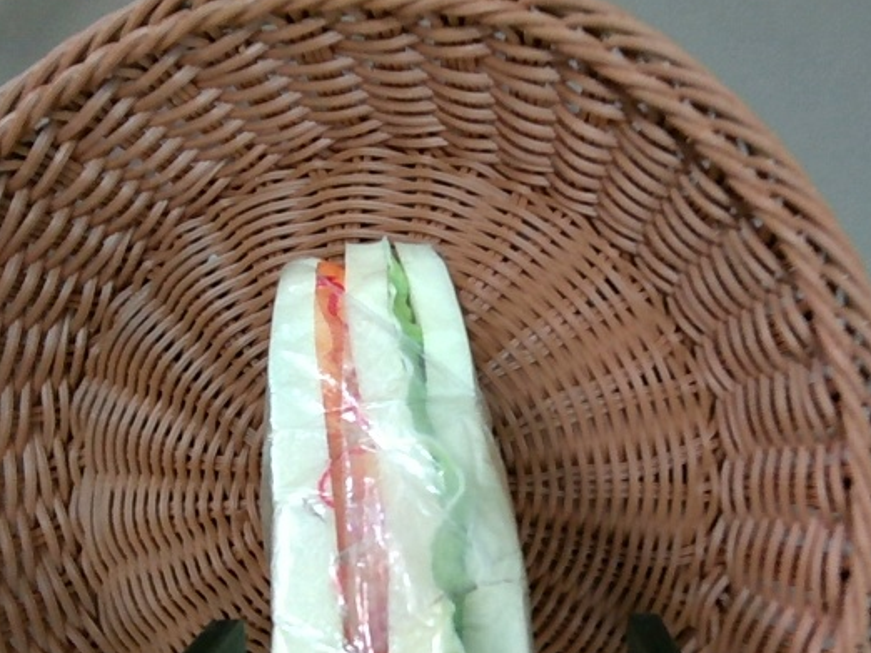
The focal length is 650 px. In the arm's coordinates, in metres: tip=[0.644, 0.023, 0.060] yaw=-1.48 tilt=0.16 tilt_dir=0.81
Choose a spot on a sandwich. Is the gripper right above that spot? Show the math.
Sandwich: pixel (389, 546)
Going straight down, the gripper lands at: (432, 596)
Gap right in the picture ≈ -0.001 m
Gap up in the picture ≈ 0.025 m
Picture right, in the arm's axes = (cos(yaw), sin(yaw)) = (cos(-1.48), sin(-1.48)) = (0.091, -0.996)
Picture up, in the arm's axes = (-sin(yaw), cos(yaw)) = (0.996, 0.091)
Move = gap right * picture right + gap up * picture up = -0.001 * (0.091, -0.996) + 0.025 * (0.996, 0.091) = (0.025, 0.003) m
New position = tip + move = (0.644, 0.023) + (0.025, 0.003) = (0.669, 0.026) m
Length of the move = sqrt(0.025^2 + 0.003^2) = 0.025 m
Lined up (within 0.02 m)? 0.025 >= 0.02, so no
